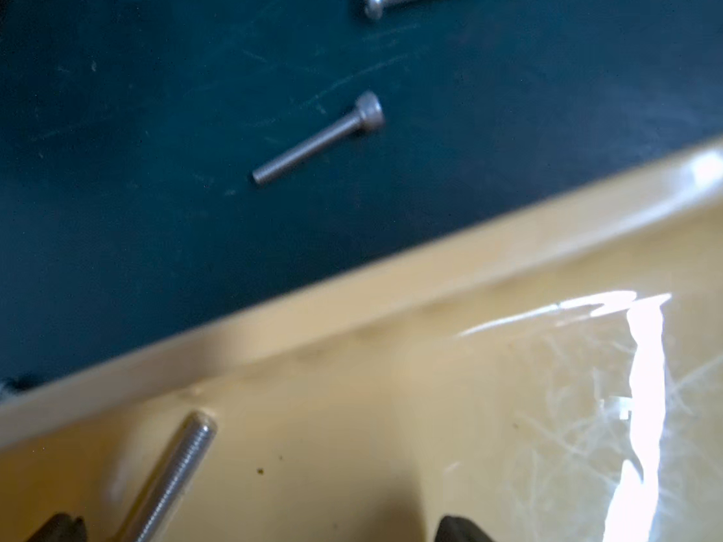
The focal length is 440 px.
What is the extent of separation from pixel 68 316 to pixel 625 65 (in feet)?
0.504

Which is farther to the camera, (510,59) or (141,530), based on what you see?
(510,59)

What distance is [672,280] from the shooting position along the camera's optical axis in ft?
0.380

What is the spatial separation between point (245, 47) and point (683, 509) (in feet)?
0.482

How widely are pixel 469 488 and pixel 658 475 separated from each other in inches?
1.58

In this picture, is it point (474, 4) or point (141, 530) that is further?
point (474, 4)

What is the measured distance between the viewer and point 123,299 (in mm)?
110

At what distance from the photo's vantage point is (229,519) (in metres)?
0.105

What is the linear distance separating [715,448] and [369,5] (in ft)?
0.407

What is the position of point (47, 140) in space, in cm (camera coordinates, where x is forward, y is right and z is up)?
(11.2, -9.1, 3.6)

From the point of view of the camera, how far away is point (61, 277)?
0.359 feet

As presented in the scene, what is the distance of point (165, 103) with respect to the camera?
11.5cm

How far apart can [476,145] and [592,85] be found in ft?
0.094

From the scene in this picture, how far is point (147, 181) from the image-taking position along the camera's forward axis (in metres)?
0.113

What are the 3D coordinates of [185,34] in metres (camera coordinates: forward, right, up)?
(0.116, -0.049, 0.061)

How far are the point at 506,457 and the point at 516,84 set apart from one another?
84mm

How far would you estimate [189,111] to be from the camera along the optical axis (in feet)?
0.377

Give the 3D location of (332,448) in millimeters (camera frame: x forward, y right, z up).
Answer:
(109, -8, -42)

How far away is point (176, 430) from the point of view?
10.3 centimetres

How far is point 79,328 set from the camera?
0.109m
